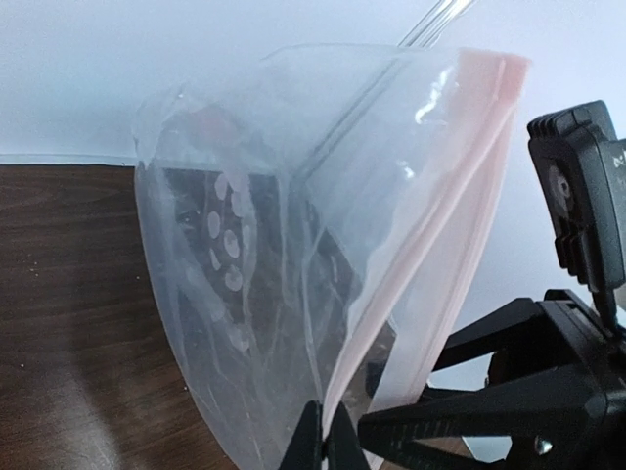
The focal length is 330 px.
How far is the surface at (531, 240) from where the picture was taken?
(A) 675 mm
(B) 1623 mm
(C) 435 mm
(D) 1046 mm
C
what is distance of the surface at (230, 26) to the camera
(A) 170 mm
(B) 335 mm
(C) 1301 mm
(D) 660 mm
B
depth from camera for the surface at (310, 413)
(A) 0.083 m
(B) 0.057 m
A
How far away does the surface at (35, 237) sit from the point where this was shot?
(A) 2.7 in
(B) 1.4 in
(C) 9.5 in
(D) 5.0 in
C
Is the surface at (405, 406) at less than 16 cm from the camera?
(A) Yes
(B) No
A
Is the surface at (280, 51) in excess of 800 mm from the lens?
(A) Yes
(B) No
B
